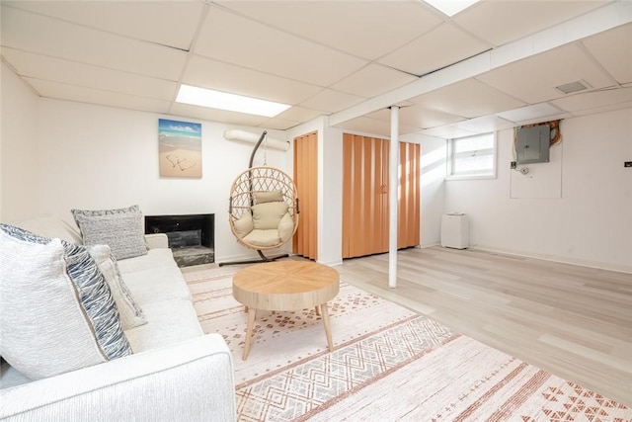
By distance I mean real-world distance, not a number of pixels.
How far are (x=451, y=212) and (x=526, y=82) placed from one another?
350 centimetres

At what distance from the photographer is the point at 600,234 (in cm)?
388

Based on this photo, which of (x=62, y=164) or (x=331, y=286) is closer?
(x=331, y=286)

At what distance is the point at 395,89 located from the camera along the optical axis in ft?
10.0

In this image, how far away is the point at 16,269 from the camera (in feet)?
2.34

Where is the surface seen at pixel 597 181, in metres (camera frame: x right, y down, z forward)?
(3.98, -0.42, 3.93)

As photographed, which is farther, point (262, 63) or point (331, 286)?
point (262, 63)

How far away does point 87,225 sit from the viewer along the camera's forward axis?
8.23 feet

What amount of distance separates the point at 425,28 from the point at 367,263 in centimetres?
315

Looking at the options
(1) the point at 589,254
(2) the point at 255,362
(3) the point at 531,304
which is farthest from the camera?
(1) the point at 589,254

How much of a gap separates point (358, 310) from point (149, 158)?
3407 millimetres

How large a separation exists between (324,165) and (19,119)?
331 cm

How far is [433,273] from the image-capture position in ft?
12.2

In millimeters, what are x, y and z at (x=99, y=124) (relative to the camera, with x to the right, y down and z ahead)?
(-2737, -1097, 3514)

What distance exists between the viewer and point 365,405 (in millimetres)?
1401

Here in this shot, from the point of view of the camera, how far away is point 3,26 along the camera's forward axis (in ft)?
6.19

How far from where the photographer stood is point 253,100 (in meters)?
3.46

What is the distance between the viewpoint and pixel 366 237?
4699 millimetres

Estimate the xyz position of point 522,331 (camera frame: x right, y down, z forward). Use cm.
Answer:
(159, 93, 214)

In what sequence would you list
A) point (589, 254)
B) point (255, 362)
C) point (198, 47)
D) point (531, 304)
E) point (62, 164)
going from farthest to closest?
point (589, 254) → point (62, 164) → point (531, 304) → point (198, 47) → point (255, 362)

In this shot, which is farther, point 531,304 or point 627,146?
point 627,146

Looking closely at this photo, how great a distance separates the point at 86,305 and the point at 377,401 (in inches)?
53.4

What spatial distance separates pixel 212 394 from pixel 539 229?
5.35m
